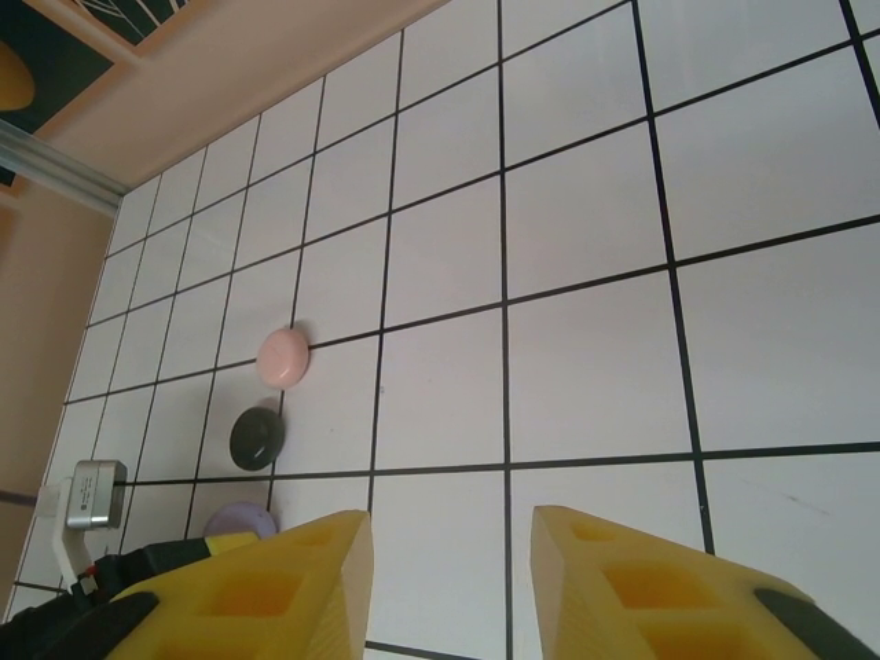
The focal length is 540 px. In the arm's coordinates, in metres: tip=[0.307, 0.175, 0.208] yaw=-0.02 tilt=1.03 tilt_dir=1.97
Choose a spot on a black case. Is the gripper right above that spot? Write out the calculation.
Black case: at (257, 436)
Where the gripper would land: (698, 564)
Offset right in the image ≈ -0.287 m
Offset up in the image ≈ 0.097 m
Image right, in the arm's axes = (cos(yaw), sin(yaw)) = (cos(-0.02), sin(-0.02)) = (1.000, -0.020)
Image up, in the arm's axes = (-sin(yaw), cos(yaw)) = (0.020, 1.000)
Move = offset right · image right + offset up · image up = -0.287 · (1.000, -0.020) + 0.097 · (0.020, 1.000) = (-0.285, 0.103) m
Goal = tip + move = (0.307, 0.175) + (-0.285, 0.103) = (0.022, 0.278) m
Length of the move = √((-0.285)² + 0.103²) = 0.303 m
Lined up (within 0.02 m)? 0.303 ≥ 0.02, so no
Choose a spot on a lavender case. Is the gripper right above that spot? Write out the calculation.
Lavender case: at (241, 520)
Where the gripper would land: (698, 564)
Offset right in the image ≈ -0.314 m
Offset up in the image ≈ 0.040 m
Image right, in the arm's axes = (cos(yaw), sin(yaw)) = (cos(-0.02), sin(-0.02)) = (1.000, -0.020)
Image up, in the arm's axes = (-sin(yaw), cos(yaw)) = (0.020, 1.000)
Move = offset right · image right + offset up · image up = -0.314 · (1.000, -0.020) + 0.040 · (0.020, 1.000) = (-0.313, 0.046) m
Goal = tip + move = (0.307, 0.175) + (-0.313, 0.046) = (-0.006, 0.221) m
Length of the move = √((-0.313)² + 0.046²) = 0.316 m
Lined up (within 0.02 m)? 0.316 ≥ 0.02, so no
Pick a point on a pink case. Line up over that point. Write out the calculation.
Pink case: at (282, 356)
Where the gripper would land: (698, 564)
Offset right in the image ≈ -0.265 m
Offset up in the image ≈ 0.156 m
Image right, in the arm's axes = (cos(yaw), sin(yaw)) = (cos(-0.02), sin(-0.02)) = (1.000, -0.020)
Image up, in the arm's axes = (-sin(yaw), cos(yaw)) = (0.020, 1.000)
Move = offset right · image right + offset up · image up = -0.265 · (1.000, -0.020) + 0.156 · (0.020, 1.000) = (-0.262, 0.161) m
Goal = tip + move = (0.307, 0.175) + (-0.262, 0.161) = (0.045, 0.336) m
Length of the move = √((-0.262)² + 0.161²) = 0.308 m
Lined up already (within 0.02 m)? 0.308 ≥ 0.02, so no
